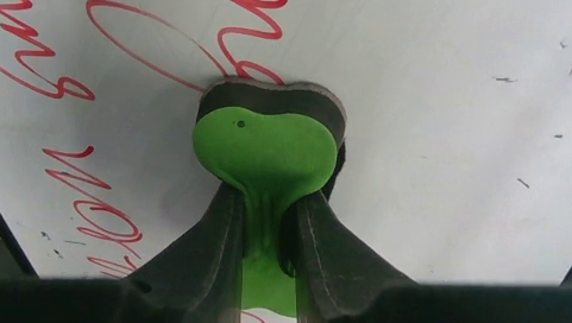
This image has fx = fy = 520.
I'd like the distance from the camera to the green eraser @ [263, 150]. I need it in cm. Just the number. 11.9
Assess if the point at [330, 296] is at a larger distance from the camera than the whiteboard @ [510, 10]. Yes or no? No
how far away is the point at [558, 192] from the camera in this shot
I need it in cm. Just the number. 15.3
